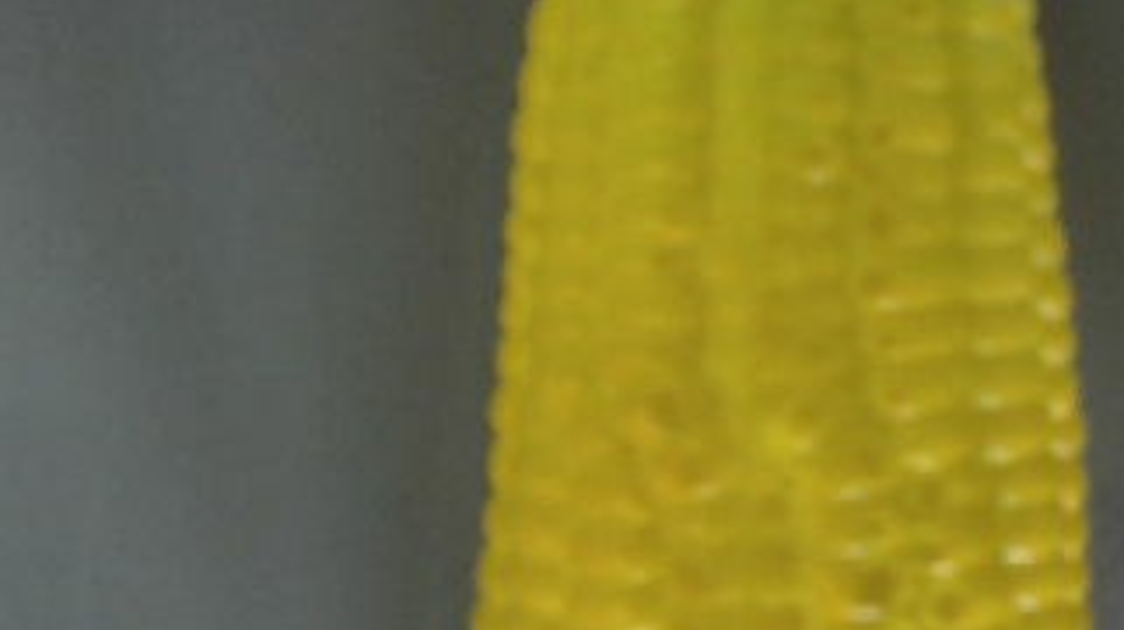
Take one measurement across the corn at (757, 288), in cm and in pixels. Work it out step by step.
Actual span ≈ 4.2 cm
Opposite edges: (505, 288), (1066, 288)
Span in pixels = 1066 - 505 = 561 px
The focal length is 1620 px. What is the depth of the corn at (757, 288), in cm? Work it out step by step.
Distance = focal length · actual span / span in pixels = 1620 · 4.2 / 561 = 12.1 cm
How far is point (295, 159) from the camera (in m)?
0.154
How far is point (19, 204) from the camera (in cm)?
15.7
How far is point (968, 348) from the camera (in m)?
0.116
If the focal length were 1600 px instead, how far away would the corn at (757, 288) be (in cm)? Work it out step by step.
Distance = focal length · actual span / span in pixels = 1600 · 4.2 / 561 = 12.0 cm
